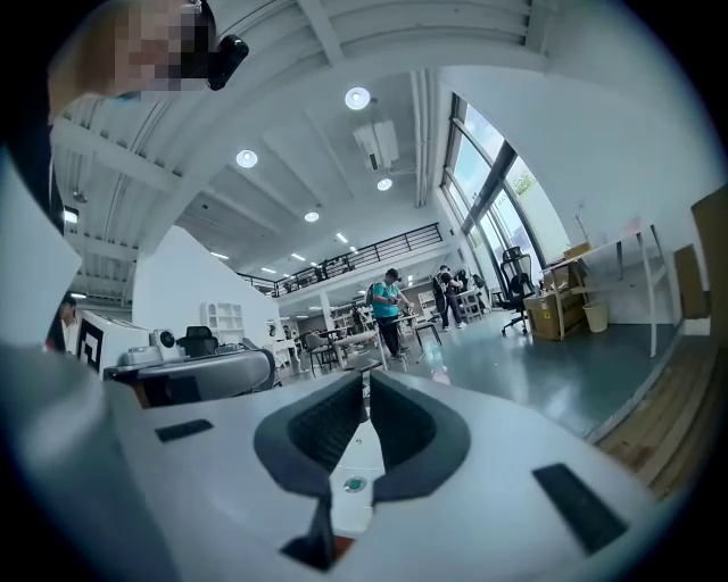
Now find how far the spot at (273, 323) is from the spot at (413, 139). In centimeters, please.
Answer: Around 683.6 cm, point to point.
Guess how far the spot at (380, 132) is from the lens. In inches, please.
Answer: Close to 134.2 in.
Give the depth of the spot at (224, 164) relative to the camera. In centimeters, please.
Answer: Somewhere near 301.5 cm.
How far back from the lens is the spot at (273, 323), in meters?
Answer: Looks like 4.902 m.
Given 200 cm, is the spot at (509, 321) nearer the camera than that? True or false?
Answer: false
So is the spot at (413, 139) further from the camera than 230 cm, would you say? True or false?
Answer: true
